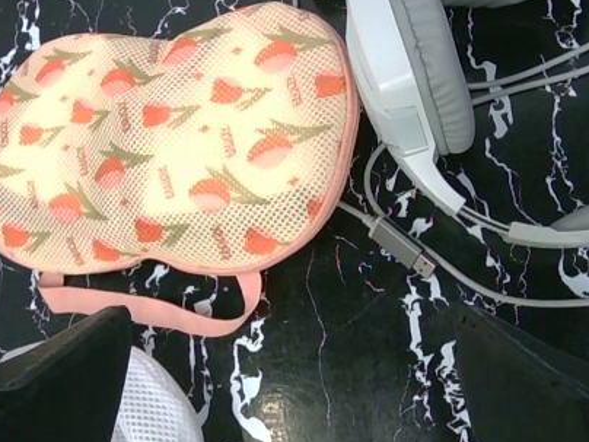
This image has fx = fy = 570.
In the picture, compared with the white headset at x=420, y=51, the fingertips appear lower.
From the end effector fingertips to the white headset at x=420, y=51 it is 0.185 metres.
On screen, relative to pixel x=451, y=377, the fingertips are higher.
